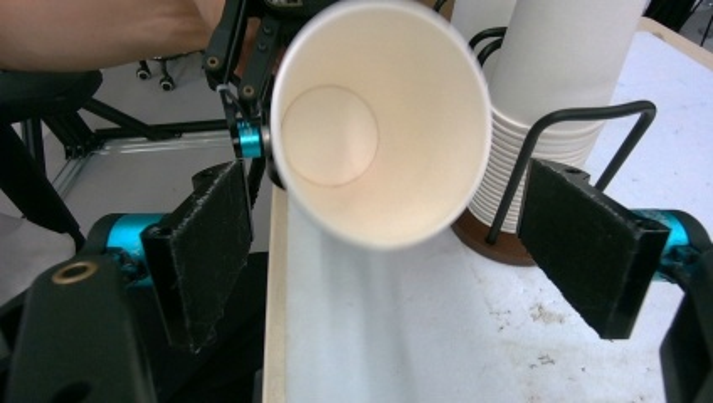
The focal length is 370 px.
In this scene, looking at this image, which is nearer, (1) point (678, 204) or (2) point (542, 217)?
(2) point (542, 217)

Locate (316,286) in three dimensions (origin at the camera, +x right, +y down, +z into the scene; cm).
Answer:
(-2.9, 6.3, 27.2)

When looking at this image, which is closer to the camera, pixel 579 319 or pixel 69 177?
pixel 579 319

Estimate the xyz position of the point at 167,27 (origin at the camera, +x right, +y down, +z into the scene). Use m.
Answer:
(-0.161, -0.148, 0.310)

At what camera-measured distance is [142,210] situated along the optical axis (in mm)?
1247

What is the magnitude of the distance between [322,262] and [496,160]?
0.486 ft

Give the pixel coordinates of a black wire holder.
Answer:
(592, 113)

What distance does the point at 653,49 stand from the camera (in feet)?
1.563

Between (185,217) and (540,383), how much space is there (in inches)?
8.95

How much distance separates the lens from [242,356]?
388mm

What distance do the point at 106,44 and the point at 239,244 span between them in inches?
12.91

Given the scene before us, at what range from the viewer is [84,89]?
1.381 ft

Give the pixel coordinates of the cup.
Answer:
(380, 126)

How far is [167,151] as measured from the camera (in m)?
1.474

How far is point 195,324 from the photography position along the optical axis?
0.249 ft

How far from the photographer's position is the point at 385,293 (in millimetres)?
264

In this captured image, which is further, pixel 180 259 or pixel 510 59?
pixel 510 59

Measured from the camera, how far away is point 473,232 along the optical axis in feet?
0.922

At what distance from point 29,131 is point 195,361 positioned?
1.392 meters
